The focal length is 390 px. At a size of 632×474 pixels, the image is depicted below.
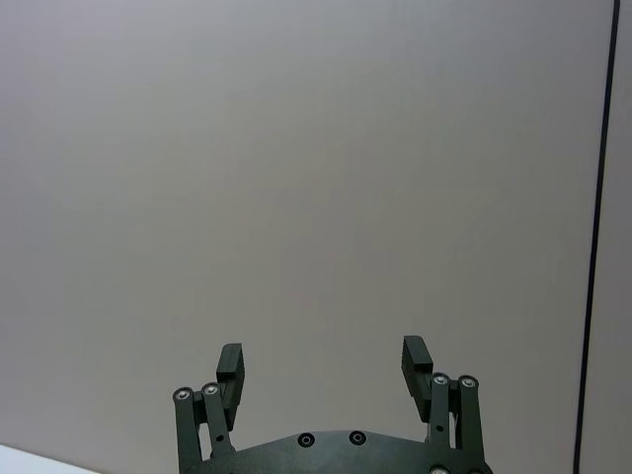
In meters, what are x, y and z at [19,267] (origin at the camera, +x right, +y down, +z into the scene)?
(-0.396, 0.040, 0.509)

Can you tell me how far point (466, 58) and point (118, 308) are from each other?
494 millimetres

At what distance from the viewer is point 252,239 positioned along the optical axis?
1.471ft

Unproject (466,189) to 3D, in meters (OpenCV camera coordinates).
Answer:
(0.149, -0.048, 0.387)

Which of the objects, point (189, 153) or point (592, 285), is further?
point (189, 153)

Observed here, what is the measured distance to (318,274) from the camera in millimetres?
426

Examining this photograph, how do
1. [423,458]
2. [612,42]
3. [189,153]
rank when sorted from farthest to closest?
[189,153], [612,42], [423,458]

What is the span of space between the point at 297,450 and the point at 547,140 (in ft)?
1.256

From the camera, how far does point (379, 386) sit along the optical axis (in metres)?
0.405

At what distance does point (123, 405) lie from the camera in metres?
0.488

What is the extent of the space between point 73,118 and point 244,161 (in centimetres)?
22.5

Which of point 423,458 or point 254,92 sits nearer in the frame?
point 423,458

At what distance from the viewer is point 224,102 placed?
441mm

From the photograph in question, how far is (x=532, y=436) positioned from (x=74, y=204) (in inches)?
22.32

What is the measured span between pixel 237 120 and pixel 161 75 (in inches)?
4.03

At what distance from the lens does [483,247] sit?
0.382 m

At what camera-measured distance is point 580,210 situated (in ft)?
1.179

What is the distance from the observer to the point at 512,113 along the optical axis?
1.241 ft

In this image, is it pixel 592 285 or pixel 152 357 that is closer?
pixel 592 285

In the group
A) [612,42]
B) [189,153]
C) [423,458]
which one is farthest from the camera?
[189,153]

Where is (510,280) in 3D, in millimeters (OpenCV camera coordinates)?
(186, 42, 374)

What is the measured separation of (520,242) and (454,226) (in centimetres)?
6.3

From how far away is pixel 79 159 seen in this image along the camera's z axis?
472mm
